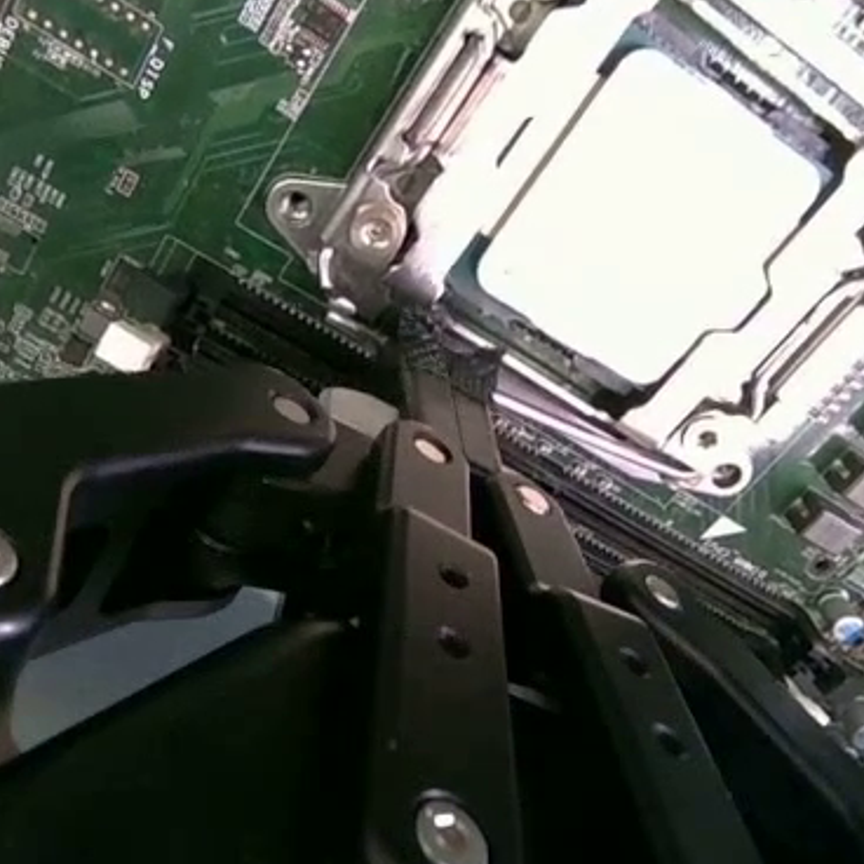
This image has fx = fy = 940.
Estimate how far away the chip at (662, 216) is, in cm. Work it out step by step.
Real size ≈ 4.3 cm
Edge pixels: (568, 346), (743, 107)
Size in the image = √((743 − 568)² + (346 − 107)²) = 296 px
Distance = focal length × real size ÷ size in the image = 940 × 4.3 ÷ 296 = 13.7 cm
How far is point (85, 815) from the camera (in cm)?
6.1
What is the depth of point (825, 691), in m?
0.183
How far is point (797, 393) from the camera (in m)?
0.162
